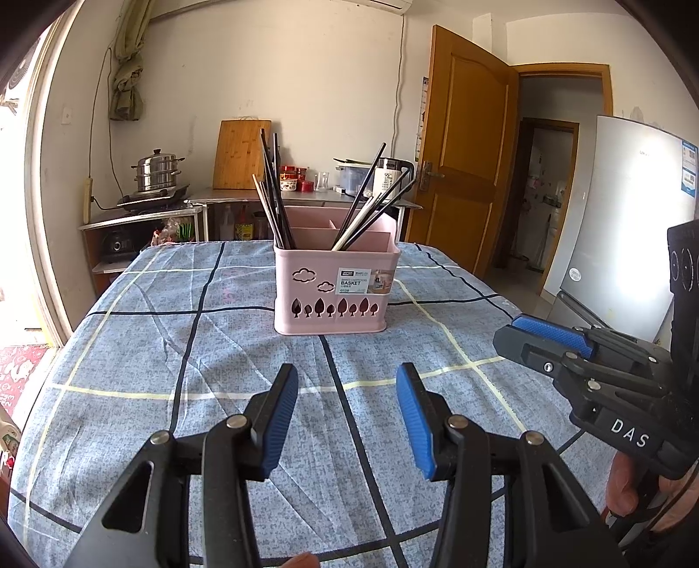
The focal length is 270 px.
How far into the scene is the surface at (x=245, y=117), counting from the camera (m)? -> Estimated at 1.259 m.
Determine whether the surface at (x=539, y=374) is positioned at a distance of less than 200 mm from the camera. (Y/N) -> N
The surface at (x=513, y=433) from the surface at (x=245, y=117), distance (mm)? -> Best guess: 1791 mm.
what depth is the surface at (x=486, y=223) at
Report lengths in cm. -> I'd estimate 169.4 cm.
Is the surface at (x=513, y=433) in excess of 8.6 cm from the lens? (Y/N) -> Y
